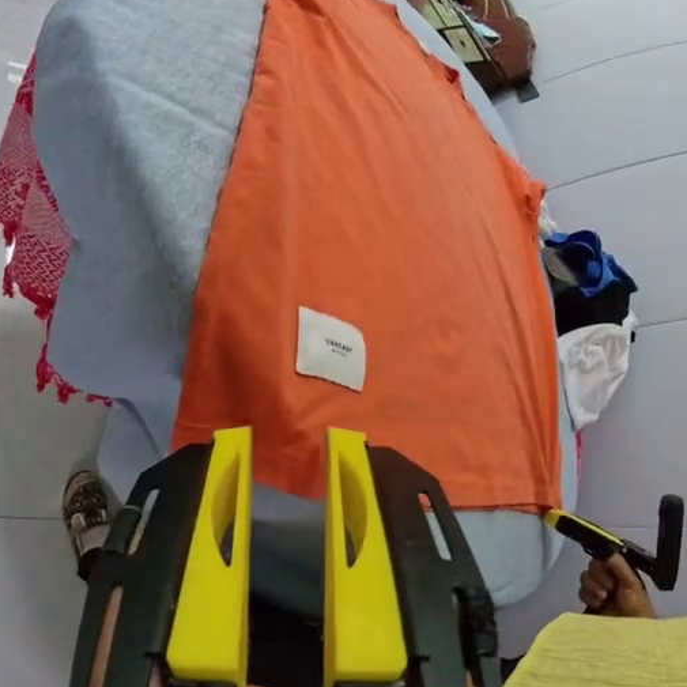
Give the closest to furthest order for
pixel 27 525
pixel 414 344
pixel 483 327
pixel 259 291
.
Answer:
pixel 259 291, pixel 414 344, pixel 483 327, pixel 27 525

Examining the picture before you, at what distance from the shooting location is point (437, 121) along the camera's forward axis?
2.162 feet

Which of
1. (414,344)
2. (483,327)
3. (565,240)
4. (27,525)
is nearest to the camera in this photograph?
(414,344)

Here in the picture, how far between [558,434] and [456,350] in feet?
1.579

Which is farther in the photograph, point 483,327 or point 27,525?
point 27,525

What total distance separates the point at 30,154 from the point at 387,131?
43.2cm

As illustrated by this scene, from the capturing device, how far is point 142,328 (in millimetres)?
261

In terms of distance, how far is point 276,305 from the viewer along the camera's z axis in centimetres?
24.8

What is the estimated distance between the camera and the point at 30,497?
0.791m

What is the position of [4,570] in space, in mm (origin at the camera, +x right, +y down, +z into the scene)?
(-942, 576, 654)

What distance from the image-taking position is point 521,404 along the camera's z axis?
62.7 cm

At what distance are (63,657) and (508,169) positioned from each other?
189.3 centimetres

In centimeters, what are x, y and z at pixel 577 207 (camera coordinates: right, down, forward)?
(103.0, -64.6, 153.4)

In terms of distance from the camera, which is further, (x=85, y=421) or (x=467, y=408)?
(x=85, y=421)

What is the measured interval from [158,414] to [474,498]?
1.274 feet

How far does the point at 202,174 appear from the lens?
24.3cm

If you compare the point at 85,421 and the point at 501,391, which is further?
the point at 85,421

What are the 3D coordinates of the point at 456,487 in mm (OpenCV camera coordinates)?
(133, 157, 409)

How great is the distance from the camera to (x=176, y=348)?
0.254m

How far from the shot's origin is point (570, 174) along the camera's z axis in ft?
5.169

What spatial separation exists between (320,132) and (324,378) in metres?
0.249

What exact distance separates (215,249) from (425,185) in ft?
1.227

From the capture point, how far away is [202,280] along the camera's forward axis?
222mm
